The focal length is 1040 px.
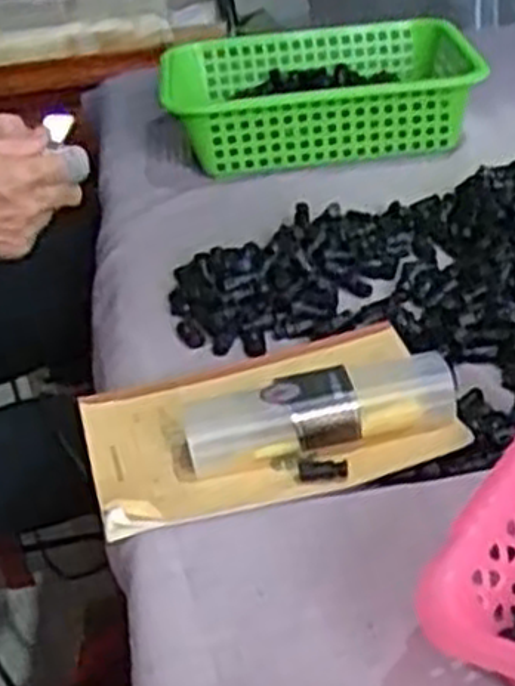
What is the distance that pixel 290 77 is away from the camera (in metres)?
1.10

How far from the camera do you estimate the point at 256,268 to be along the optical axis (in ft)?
2.56

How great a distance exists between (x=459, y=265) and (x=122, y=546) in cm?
34.9

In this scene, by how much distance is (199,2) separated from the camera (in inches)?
104.29

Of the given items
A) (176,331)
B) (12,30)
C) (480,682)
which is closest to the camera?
(480,682)

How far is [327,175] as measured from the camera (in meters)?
0.98

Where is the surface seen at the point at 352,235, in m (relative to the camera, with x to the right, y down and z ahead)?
(0.077, -0.085, 0.834)

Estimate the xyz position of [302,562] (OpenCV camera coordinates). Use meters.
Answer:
(0.023, 0.109, 0.511)

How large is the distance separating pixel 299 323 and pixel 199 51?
44.9cm

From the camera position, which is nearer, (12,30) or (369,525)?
(369,525)

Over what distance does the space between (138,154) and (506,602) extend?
705 mm

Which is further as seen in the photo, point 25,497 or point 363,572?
point 25,497

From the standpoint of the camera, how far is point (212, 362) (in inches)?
28.41

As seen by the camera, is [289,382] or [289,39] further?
[289,39]

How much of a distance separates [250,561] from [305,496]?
0.197ft

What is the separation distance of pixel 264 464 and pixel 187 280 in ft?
0.79

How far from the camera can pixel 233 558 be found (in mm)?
522

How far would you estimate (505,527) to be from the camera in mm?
425

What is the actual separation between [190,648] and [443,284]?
0.38m

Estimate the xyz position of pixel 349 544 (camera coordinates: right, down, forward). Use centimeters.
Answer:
(4.7, 10.2, 51.7)

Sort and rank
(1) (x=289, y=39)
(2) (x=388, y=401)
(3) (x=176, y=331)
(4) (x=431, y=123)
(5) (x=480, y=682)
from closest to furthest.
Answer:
(5) (x=480, y=682), (2) (x=388, y=401), (3) (x=176, y=331), (4) (x=431, y=123), (1) (x=289, y=39)

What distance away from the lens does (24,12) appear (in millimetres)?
1854

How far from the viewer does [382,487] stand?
1.844ft
